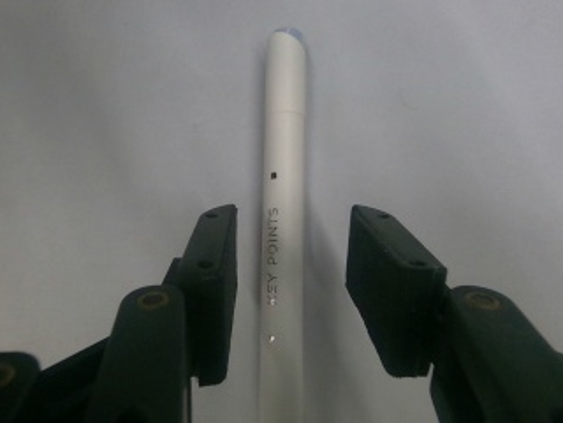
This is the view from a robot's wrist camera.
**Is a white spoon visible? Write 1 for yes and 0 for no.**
0

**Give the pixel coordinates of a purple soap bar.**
This image doesn't seem to have a purple soap bar in it.

